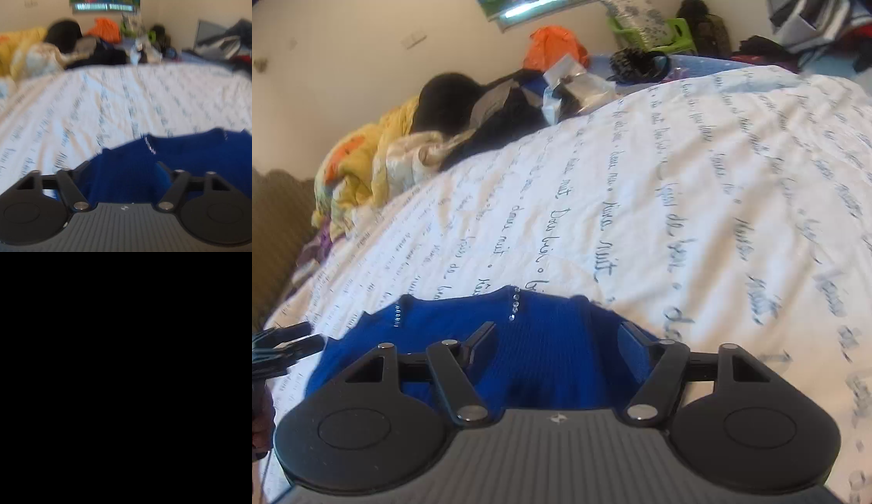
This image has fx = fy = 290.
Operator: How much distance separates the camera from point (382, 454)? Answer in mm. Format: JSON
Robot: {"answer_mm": 38}
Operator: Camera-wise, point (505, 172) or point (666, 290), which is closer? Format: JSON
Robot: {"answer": "point (666, 290)"}
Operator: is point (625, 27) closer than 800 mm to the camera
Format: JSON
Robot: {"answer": false}
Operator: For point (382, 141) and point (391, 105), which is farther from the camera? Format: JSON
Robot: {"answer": "point (391, 105)"}
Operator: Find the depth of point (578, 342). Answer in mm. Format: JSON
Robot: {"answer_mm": 196}
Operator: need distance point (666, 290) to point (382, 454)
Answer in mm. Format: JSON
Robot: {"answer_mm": 205}
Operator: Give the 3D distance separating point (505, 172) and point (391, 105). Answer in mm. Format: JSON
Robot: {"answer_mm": 1867}
